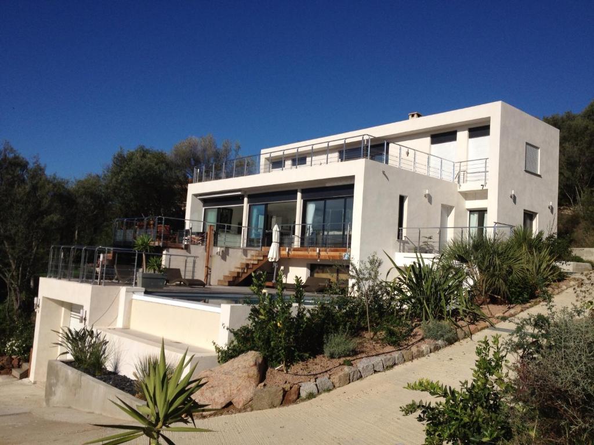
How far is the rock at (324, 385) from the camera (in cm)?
865.6
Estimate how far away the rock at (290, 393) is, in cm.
832.8
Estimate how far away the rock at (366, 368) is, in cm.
918.0
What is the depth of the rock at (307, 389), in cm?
849.2
